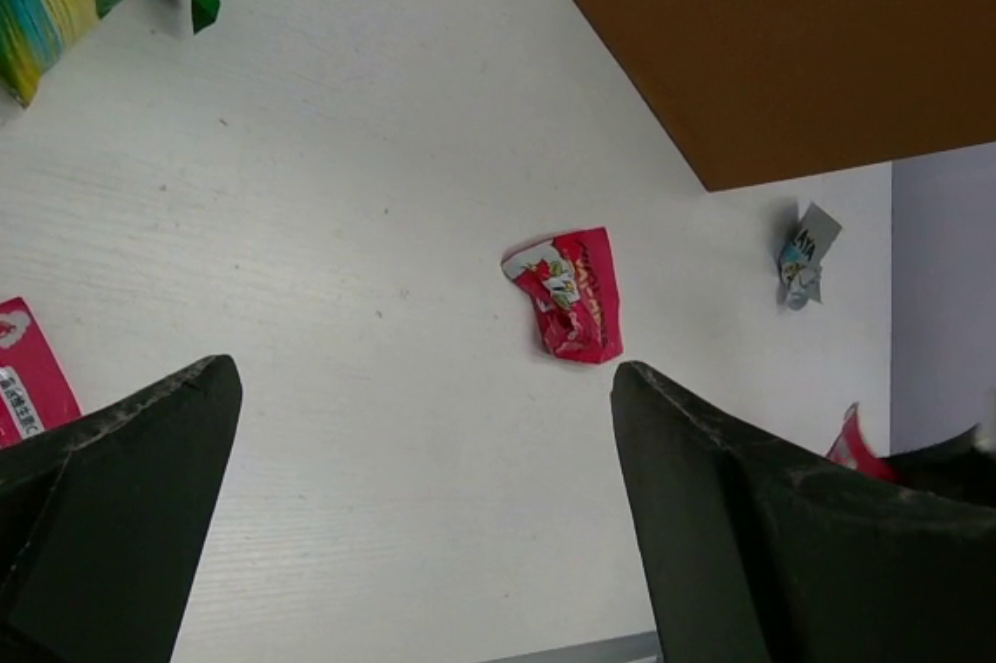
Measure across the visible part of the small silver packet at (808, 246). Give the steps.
Actual span ≈ 9.4 cm
Edge pixels: (791, 309), (820, 207)
Apparent span = sqrt((820 - 791)^2 + (309 - 207)^2) = 106 px
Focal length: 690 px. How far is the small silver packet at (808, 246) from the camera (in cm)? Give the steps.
Distance = focal length * actual span / apparent span = 690 * 9.4 / 106 = 61.2 cm
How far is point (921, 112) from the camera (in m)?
0.42
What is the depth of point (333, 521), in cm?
34.1
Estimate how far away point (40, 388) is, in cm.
26.5
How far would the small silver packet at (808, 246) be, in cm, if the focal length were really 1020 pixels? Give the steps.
Distance = focal length * actual span / apparent span = 1020 * 9.4 / 106 = 90.5 cm
